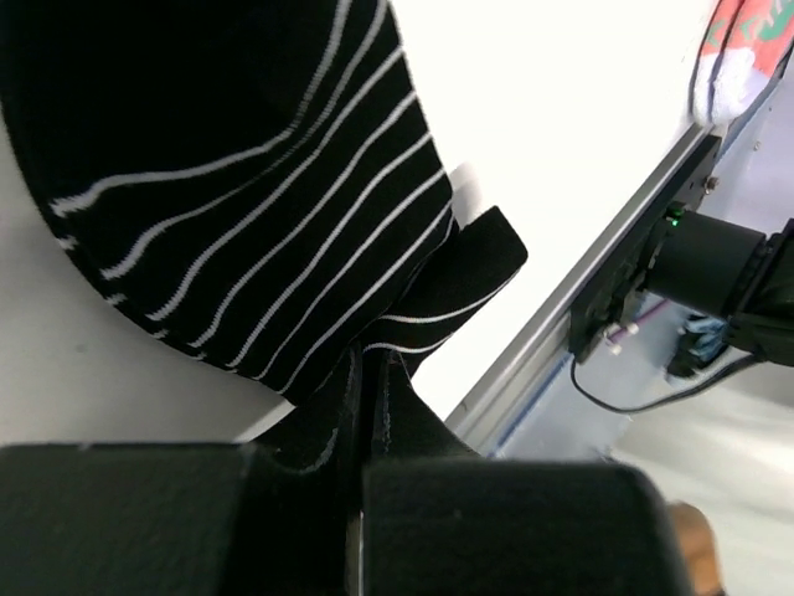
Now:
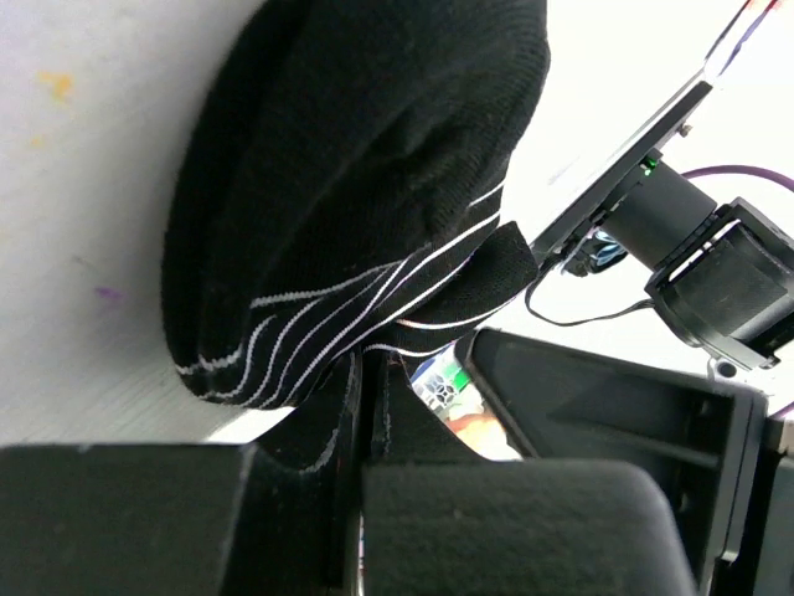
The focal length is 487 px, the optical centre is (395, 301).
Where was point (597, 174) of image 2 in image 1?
[619, 234]
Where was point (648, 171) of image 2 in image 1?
[675, 222]
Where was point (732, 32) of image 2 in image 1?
[700, 78]
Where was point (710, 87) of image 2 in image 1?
[718, 139]
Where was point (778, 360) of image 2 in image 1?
out of view
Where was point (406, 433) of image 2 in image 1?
on the gripper
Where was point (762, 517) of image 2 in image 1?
out of view
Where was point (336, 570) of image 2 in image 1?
on the gripper
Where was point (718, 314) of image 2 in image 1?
out of view
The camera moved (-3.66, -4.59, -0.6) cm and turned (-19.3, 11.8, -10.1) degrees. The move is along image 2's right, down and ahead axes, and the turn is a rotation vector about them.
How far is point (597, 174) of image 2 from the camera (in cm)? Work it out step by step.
Same point in image 1: (619, 234)
Lens distortion: small
With the camera's turn undone = (619, 234) rotated by (19.3, -11.8, 10.1) degrees = (544, 99)
Parallax in y = 99 − 174 = -75 px
Pixels from centre = 99 − 301 = -202 px
Depth = (focal length × move down − pixels from centre × move ahead) ÷ parallax = (487 × (-4.59) − (-202) × (-0.6)) ÷ (-75) = (-2235.33 − 121.2) ÷ (-75) = -2356.53 ÷ (-75) = 31.4 cm
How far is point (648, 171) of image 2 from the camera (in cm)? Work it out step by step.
Same point in image 1: (675, 222)
Lens distortion: small
With the camera's turn undone = (675, 222) rotated by (19.3, -11.8, 10.1) degrees = (597, 99)
Parallax in y = 99 − 171 = -72 px
Pixels from centre = 99 − 301 = -202 px
Depth = (focal length × move down − pixels from centre × move ahead) ÷ parallax = (487 × (-4.59) − (-202) × (-0.6)) ÷ (-72) = (-2235.33 − 121.2) ÷ (-72) = -2356.53 ÷ (-72) = 32.7 cm
